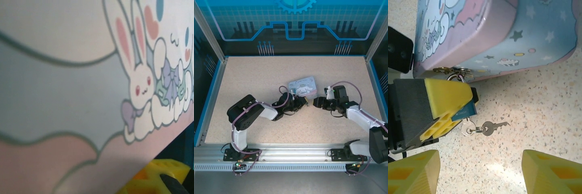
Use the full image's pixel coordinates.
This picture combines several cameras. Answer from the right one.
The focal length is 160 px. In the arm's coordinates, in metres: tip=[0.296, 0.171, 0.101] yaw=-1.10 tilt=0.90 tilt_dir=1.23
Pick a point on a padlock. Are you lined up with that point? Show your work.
Padlock: at (470, 101)
Going straight down, the gripper lands at: (539, 141)
Error right in the picture ≈ -0.035 m
Error up in the picture ≈ 0.039 m
Picture right, in the arm's axes = (cos(yaw), sin(yaw)) = (cos(-1.10), sin(-1.10)) = (0.454, -0.891)
Picture up, in the arm's axes = (-sin(yaw), cos(yaw)) = (0.891, 0.454)
Move = error right × picture right + error up × picture up = -0.035 × (0.454, -0.891) + 0.039 × (0.891, 0.454) = (0.019, 0.049) m
New position = tip + move = (0.296, 0.171) + (0.019, 0.049) = (0.315, 0.220) m
Distance to move = √(0.019² + 0.049²) = 0.053 m
Lined up (within 0.02 m)? 0.053 ≥ 0.02, so no
